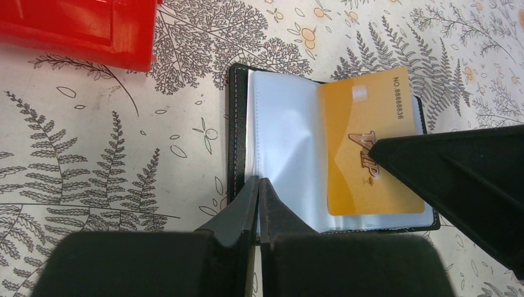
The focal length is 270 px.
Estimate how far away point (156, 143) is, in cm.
13.9
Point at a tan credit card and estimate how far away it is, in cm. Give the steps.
Position in the image: (364, 101)
Endpoints: (361, 76), (377, 213)
Size in pixels = √((377 − 361)² + (213 − 76)²) = 138 px
Physical size ≈ 8.3 cm
Distance = focal length × physical size ÷ size in pixels = 270 × 8.3 ÷ 138 = 16.2 cm
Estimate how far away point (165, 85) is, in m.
0.146
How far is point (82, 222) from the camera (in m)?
0.121
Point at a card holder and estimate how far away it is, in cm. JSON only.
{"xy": [239, 70], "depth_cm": 15.9}
